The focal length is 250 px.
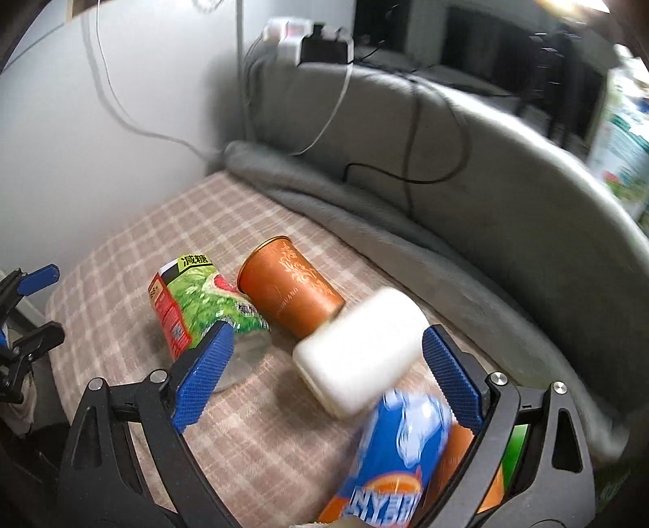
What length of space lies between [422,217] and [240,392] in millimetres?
259

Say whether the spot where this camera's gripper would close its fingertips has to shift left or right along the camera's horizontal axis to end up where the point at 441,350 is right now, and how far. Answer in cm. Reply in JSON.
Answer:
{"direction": "right", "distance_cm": 4.6}

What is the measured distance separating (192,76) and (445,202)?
0.447 metres

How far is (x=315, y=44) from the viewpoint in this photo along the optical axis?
9.52 inches

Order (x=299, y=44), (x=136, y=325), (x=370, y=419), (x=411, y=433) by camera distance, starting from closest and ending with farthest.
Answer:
(x=411, y=433)
(x=370, y=419)
(x=136, y=325)
(x=299, y=44)

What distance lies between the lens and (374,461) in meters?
0.120

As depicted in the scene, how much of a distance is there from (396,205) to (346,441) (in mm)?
255

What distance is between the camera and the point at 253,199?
36.6cm

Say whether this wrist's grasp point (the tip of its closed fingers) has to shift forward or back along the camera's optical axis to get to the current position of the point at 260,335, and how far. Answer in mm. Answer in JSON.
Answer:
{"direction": "forward", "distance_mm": 47}

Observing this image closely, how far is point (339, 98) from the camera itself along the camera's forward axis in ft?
0.818

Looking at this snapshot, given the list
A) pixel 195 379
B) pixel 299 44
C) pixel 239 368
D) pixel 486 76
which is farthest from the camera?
pixel 486 76

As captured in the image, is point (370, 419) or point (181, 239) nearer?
point (370, 419)

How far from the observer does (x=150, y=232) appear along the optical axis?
0.312 meters

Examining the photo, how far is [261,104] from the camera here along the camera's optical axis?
1.180ft

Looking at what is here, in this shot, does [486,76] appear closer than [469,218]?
No

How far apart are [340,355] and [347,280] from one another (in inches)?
5.08

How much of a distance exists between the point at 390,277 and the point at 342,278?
58 mm

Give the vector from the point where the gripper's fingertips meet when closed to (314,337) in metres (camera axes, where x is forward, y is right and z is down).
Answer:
(0.047, -0.010, 0.023)

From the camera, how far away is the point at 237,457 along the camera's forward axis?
0.493 ft

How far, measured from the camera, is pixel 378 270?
291 millimetres

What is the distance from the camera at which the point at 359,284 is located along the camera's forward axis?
0.914 ft

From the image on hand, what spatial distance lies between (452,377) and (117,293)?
1.172ft

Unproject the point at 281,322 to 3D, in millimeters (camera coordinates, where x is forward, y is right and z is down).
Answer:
(210, -38, 57)

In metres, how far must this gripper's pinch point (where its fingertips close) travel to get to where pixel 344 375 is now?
0.047

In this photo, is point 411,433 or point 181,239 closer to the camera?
point 411,433

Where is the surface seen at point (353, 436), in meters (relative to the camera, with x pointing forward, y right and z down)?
(0.174, 0.023, 0.154)

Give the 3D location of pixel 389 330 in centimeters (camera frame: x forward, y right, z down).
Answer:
(16.8, 4.5, 5.2)
